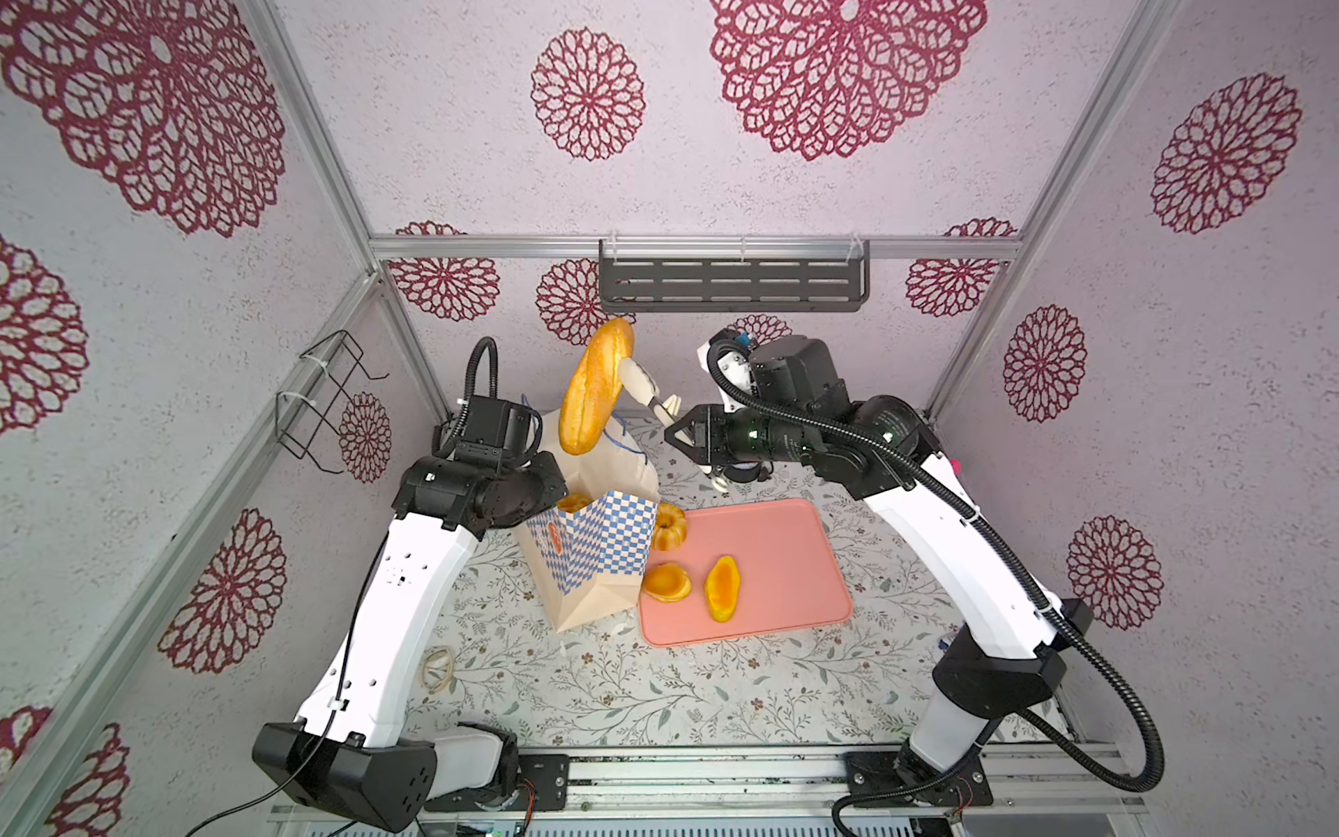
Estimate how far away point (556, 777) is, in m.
0.756
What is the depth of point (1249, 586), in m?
0.610
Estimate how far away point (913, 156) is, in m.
0.846
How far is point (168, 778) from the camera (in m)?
0.588
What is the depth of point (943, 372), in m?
1.192
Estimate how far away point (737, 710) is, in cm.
82.1
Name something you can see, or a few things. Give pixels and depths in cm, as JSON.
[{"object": "beige rubber band loop", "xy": [425, 657], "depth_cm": 85.7}]
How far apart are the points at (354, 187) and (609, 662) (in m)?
0.909
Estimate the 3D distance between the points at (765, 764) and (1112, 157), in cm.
106.8
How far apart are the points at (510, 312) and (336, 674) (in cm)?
82.7
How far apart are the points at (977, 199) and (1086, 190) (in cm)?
15.5
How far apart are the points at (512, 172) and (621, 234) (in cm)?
20.3
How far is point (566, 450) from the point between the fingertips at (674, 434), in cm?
17.9
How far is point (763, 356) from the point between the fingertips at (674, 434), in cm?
20.5
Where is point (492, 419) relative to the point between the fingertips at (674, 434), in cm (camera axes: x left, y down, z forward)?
18.7, -0.9, -11.2
